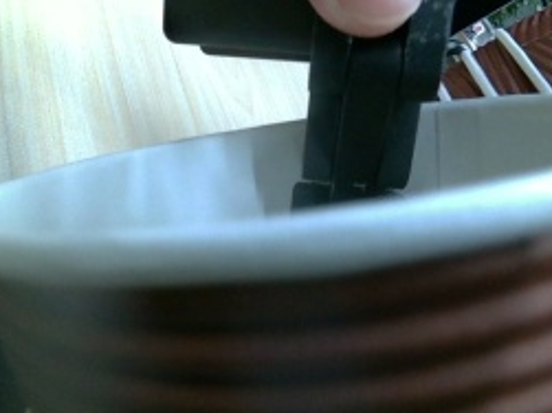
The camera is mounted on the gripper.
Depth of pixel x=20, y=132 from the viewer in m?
0.166m

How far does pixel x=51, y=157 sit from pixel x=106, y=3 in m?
0.119m

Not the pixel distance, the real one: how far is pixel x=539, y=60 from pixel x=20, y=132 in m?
0.186m

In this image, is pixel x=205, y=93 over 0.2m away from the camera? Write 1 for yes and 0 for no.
1

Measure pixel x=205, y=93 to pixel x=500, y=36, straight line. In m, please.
0.162m

